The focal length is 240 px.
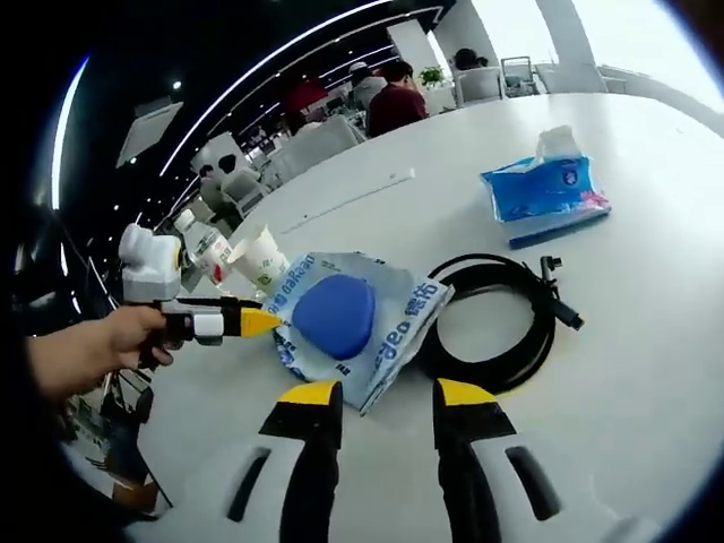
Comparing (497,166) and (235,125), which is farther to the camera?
(235,125)

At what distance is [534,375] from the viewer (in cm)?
12.5

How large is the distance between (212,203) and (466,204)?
384.2 cm

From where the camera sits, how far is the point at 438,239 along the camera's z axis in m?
0.262

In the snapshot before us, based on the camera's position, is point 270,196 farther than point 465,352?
Yes

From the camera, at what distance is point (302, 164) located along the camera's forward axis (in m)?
1.181

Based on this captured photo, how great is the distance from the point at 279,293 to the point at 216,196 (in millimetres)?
3576

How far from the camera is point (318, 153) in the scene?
1.161 m

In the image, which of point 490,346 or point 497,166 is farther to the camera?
point 497,166

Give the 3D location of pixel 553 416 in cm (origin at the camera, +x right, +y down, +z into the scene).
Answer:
(10.7, 8.9, 9.9)

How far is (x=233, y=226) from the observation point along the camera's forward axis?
10.862 feet

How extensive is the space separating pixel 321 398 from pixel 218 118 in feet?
20.254

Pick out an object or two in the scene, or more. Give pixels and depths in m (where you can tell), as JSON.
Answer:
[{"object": "packet", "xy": [396, 306], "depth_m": 0.190}, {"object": "long white strip", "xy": [345, 198], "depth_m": 0.480}, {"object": "cup", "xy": [258, 263], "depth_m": 0.281}, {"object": "coiled black cable", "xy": [505, 328]}, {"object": "blue tissue pack", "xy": [549, 187], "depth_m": 0.190}]

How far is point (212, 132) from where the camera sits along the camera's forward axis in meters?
3.761

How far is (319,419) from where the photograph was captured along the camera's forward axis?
71 millimetres

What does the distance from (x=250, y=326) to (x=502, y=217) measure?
0.883ft

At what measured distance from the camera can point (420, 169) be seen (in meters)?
0.433

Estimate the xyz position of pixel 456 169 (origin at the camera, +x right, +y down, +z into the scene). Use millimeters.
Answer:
(130, -181, 371)
